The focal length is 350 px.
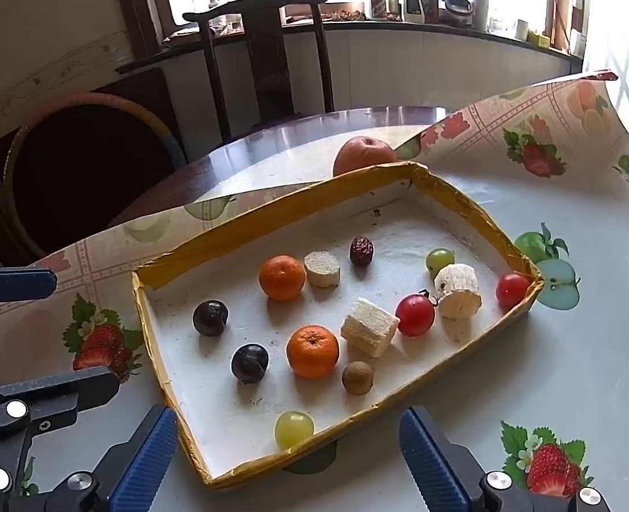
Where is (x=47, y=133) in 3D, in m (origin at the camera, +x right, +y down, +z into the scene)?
(-0.968, -0.512, 0.989)

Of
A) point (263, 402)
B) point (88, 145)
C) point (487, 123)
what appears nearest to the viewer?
point (263, 402)

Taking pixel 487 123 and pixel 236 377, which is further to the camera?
pixel 487 123

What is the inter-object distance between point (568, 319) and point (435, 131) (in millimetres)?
254

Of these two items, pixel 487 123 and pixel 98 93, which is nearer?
pixel 487 123

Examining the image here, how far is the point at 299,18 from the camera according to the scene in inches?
40.93

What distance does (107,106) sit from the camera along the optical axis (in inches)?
39.72

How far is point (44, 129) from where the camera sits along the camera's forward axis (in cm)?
97.5

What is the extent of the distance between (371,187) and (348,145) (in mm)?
60

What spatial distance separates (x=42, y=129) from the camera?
0.970 meters

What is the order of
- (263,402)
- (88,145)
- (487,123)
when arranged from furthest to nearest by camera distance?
(88,145)
(487,123)
(263,402)

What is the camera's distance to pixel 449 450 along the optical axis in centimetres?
7.8

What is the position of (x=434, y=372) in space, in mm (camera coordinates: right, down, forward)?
(79, 72, 210)

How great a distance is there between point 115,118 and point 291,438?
124.9cm

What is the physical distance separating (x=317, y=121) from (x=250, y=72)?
0.532 m

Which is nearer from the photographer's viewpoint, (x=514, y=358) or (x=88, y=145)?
(x=514, y=358)

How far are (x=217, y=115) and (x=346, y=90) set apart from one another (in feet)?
1.528

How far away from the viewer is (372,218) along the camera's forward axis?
1.182 ft

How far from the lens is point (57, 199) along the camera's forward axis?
3.783 ft

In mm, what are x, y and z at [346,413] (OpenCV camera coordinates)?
(23, 105, 220)

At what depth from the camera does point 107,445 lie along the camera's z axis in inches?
8.09

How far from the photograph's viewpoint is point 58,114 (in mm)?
964

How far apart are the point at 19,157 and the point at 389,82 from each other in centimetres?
144.5
